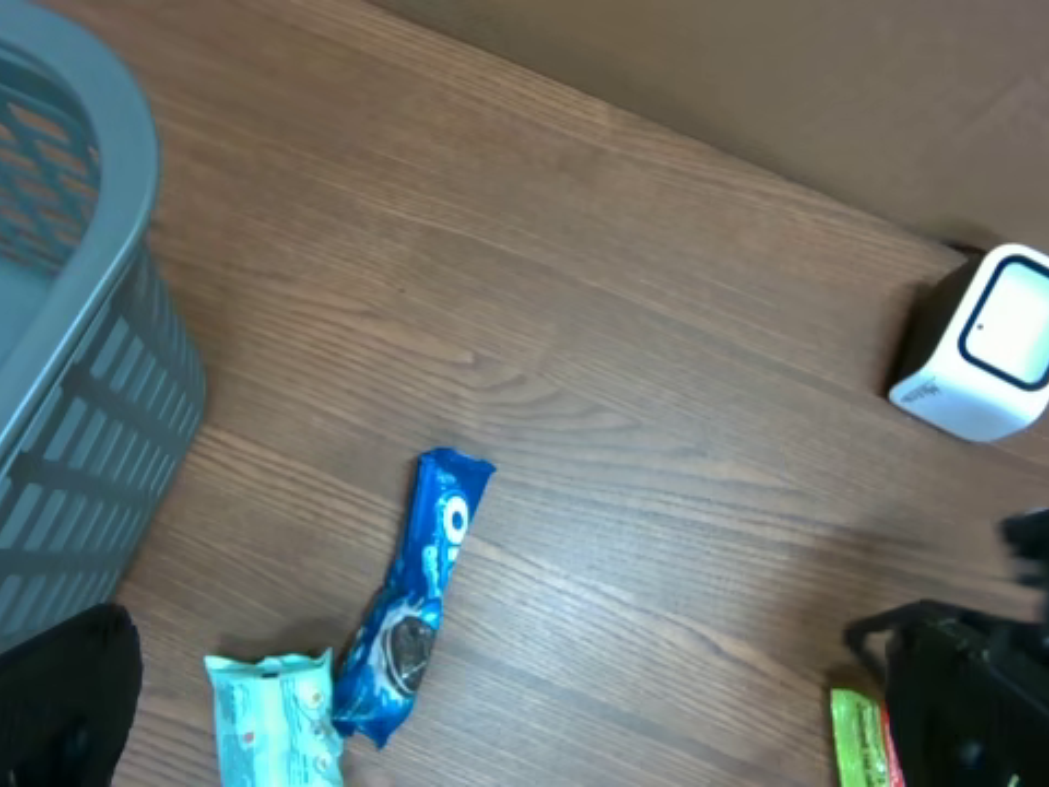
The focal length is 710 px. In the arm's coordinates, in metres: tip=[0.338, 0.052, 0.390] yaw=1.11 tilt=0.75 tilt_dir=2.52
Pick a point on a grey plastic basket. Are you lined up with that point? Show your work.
Grey plastic basket: pixel (3, 372)
Where the gripper would land, going straight down: (415, 612)
Error right in the image ≈ -0.136 m
Error up in the image ≈ 0.072 m
Image right, in the arm's axes = (cos(yaw), sin(yaw)) = (cos(1.11), sin(1.11)) = (0.445, 0.896)
Image up, in the arm's axes = (-sin(yaw), cos(yaw)) = (-0.896, 0.445)
Move = error right × image right + error up × image up = -0.136 × (0.445, 0.896) + 0.072 × (-0.896, 0.445) = (-0.125, -0.090) m
New position = tip + move = (0.338, 0.052) + (-0.125, -0.090) = (0.213, -0.038) m
Length of the move = √((-0.125)² + (-0.090)²) = 0.154 m
Lined up (within 0.02 m)? 0.154 ≥ 0.02, so no
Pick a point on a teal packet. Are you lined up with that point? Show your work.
Teal packet: pixel (278, 739)
Where the gripper would land, going straight down: (415, 612)
Error right in the image ≈ -0.076 m
Error up in the image ≈ -0.072 m
Image right, in the arm's axes = (cos(yaw), sin(yaw)) = (cos(1.11), sin(1.11)) = (0.445, 0.896)
Image up, in the arm's axes = (-sin(yaw), cos(yaw)) = (-0.896, 0.445)
Move = error right × image right + error up × image up = -0.076 × (0.445, 0.896) + (-0.072) × (-0.896, 0.445) = (0.031, -0.100) m
New position = tip + move = (0.338, 0.052) + (0.031, -0.100) = (0.369, -0.048) m
Length of the move = √(0.031² + (-0.100)²) = 0.105 m
Lined up (within 0.02 m)? 0.105 ≥ 0.02, so no
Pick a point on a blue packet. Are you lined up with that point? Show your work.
Blue packet: pixel (385, 663)
Where the gripper would land, going straight down: (415, 612)
Error right in the image ≈ -0.018 m
Error up in the image ≈ -0.030 m
Image right, in the arm's axes = (cos(yaw), sin(yaw)) = (cos(1.11), sin(1.11)) = (0.445, 0.896)
Image up, in the arm's axes = (-sin(yaw), cos(yaw)) = (-0.896, 0.445)
Move = error right × image right + error up × image up = -0.018 × (0.445, 0.896) + (-0.030) × (-0.896, 0.445) = (0.019, -0.029) m
New position = tip + move = (0.338, 0.052) + (0.019, -0.029) = (0.357, 0.023) m
Length of the move = √(0.019² + (-0.029)²) = 0.035 m
Lined up (within 0.02 m)? 0.035 ≥ 0.02, so no
